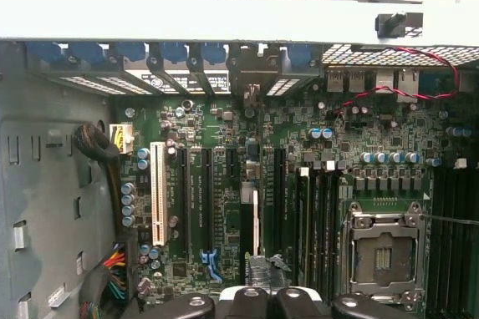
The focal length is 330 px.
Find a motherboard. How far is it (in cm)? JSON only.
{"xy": [306, 179], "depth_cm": 25.9}
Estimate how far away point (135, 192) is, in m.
0.28
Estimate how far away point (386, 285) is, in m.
0.30
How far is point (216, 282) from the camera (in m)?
0.29
